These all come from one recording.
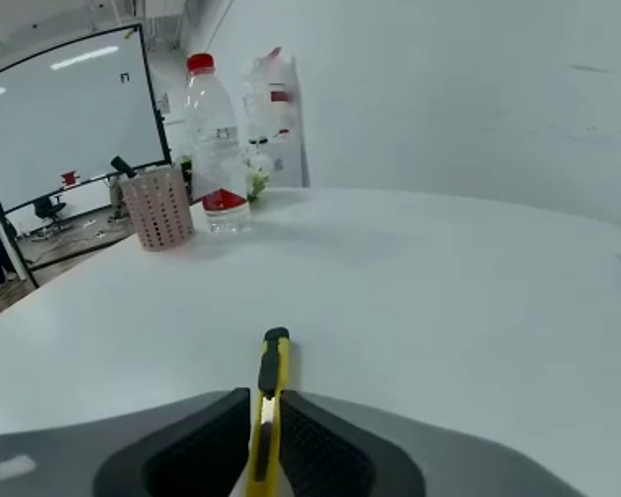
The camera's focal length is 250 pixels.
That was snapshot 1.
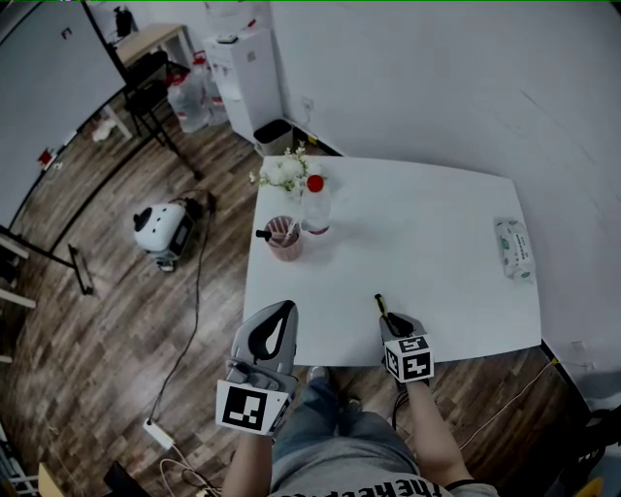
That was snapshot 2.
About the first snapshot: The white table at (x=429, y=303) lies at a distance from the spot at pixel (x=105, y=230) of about 380 cm.
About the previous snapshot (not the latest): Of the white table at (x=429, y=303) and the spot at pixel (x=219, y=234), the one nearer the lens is the white table at (x=429, y=303).
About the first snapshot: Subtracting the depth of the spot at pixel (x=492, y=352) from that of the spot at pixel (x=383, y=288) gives 7 cm.
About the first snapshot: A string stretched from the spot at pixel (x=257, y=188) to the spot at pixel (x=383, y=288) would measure 31 cm.
